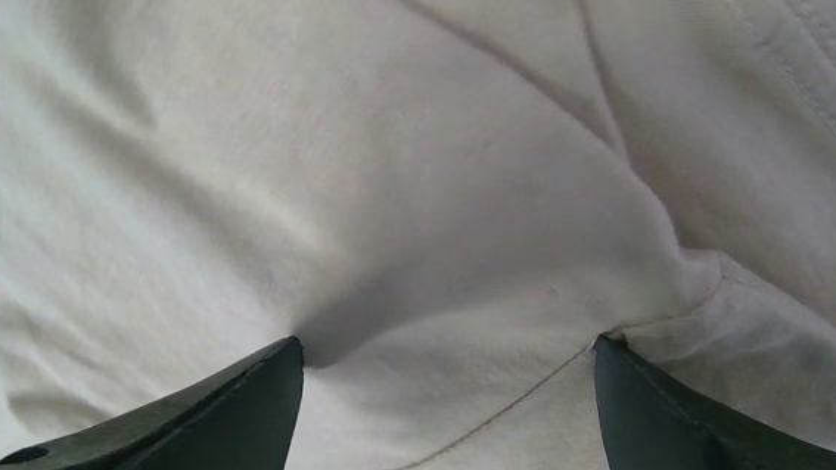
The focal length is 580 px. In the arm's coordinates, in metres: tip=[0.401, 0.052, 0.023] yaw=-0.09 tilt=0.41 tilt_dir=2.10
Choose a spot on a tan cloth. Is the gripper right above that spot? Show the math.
Tan cloth: at (447, 156)
Going straight down, the gripper lands at: (449, 346)
Offset right in the image ≈ -0.001 m
Offset up in the image ≈ 0.049 m
Image right, in the arm's axes = (cos(yaw), sin(yaw)) = (cos(-0.09), sin(-0.09)) = (0.996, -0.090)
Image up, in the arm's axes = (-sin(yaw), cos(yaw)) = (0.090, 0.996)
Move = offset right × image right + offset up × image up = -0.001 × (0.996, -0.090) + 0.049 × (0.090, 0.996) = (0.003, 0.049) m
Goal = tip + move = (0.401, 0.052) + (0.003, 0.049) = (0.404, 0.101) m
Distance to move = √(0.003² + 0.049²) = 0.049 m
Lined up (within 0.02 m)? 0.049 ≥ 0.02, so no
